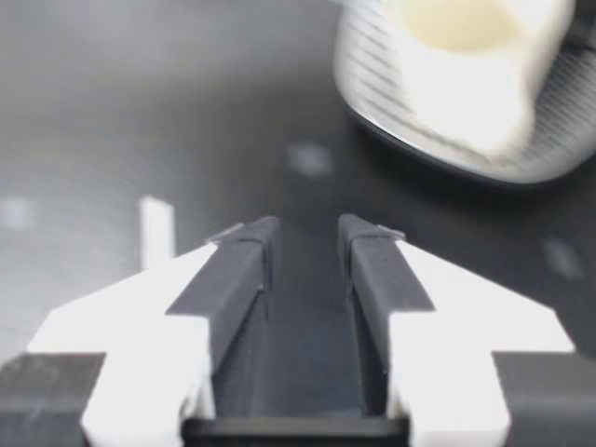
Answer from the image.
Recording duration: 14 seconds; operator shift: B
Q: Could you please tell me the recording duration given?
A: The recording duration given is 14 seconds.
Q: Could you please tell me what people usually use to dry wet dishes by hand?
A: People usually use a tea towel to dry wet dishes by hand.
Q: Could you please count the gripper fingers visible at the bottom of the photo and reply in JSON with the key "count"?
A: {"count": 2}
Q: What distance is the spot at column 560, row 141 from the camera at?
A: 13.1 inches
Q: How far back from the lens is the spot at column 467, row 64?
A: 10.9 inches
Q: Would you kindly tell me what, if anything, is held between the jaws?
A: Nothing is held between the jaws.
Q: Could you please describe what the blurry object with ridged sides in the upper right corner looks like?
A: It looks like a pale, ribbed container with a cream-coloured item in it.
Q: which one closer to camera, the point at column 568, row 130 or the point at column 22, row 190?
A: the point at column 568, row 130
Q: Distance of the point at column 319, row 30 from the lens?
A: 16.9 inches
